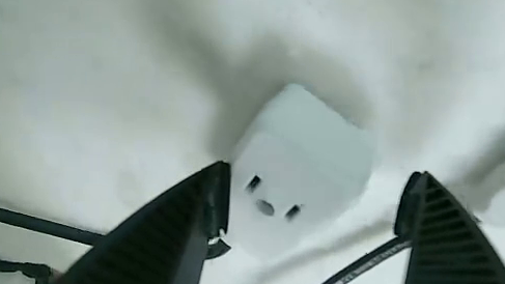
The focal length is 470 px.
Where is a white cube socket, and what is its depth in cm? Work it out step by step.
Pixel: (303, 160)
Opposite edges: (237, 146), (339, 215)
Apparent size = sqrt((339 - 237)**2 + (215 - 146)**2) = 123 px
Physical size ~ 3.1 cm
Distance from the camera = focal length * physical size / apparent size = 470 * 3.1 / 123 = 11.8 cm
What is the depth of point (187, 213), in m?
0.11
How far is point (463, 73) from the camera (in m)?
0.11
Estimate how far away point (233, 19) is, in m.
0.11
